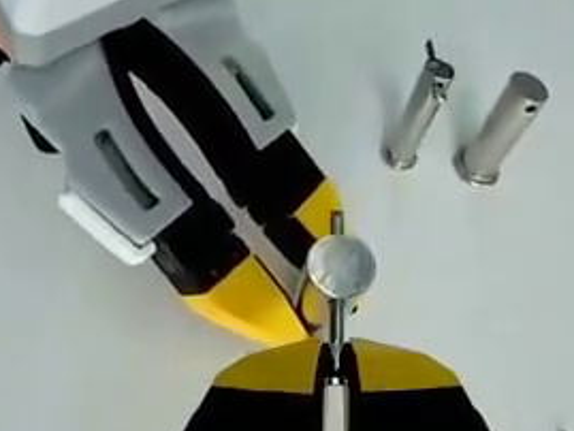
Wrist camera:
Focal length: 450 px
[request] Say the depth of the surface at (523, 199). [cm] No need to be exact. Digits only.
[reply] 22
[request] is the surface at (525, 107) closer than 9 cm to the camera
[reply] No
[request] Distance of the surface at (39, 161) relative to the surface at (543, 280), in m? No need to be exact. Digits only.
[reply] 0.26
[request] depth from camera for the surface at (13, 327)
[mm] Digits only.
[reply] 161
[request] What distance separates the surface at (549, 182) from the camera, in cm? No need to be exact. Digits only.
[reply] 23
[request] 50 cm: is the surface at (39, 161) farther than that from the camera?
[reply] No
